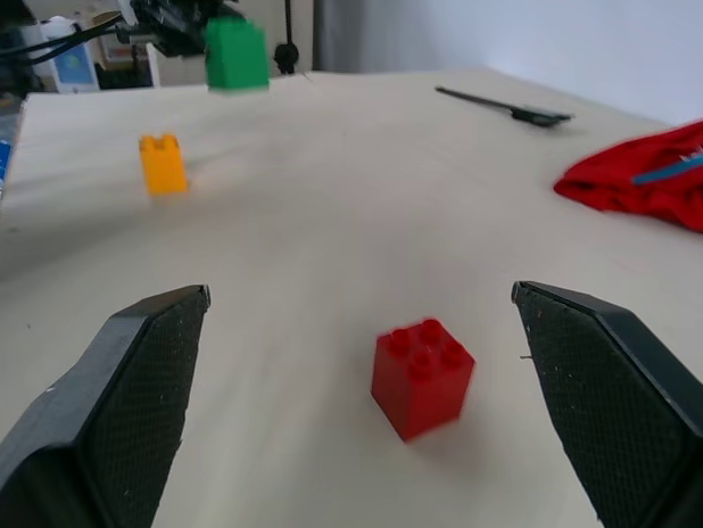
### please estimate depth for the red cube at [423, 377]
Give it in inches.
7

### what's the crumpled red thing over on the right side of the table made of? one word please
fabric

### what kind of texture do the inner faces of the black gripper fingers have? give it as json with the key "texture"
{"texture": "fine grid"}

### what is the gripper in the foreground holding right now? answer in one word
nothing

